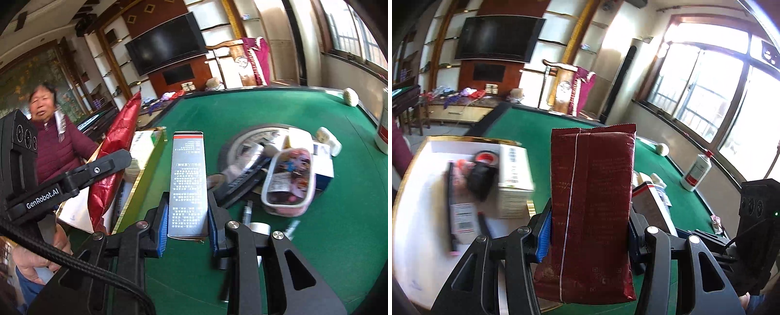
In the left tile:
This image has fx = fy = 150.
1. How far does the slim grey carton seen at [188, 179] sit from the round inset seen at [254, 136]?
1. 0.260 m
2. 0.445 m
1
2. Would a 0.01 m slot accommodate the slim grey carton seen at [188, 179] widthwise?
1. No
2. Yes
1
3. Report the depth value at the round inset seen at [254, 136].
1. 0.575 m
2. 0.307 m
3. 0.164 m
2
